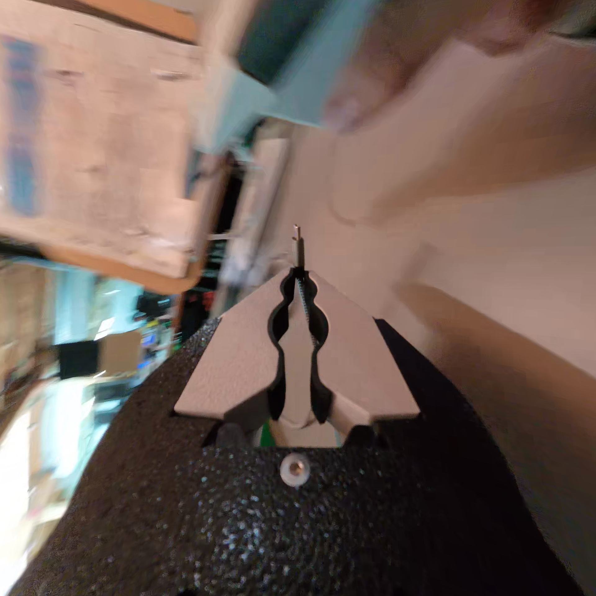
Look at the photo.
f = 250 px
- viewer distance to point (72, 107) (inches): 12.6
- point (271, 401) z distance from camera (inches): 2.8
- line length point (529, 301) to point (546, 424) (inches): 1.9
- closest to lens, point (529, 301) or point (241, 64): point (241, 64)
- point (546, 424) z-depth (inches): 3.7
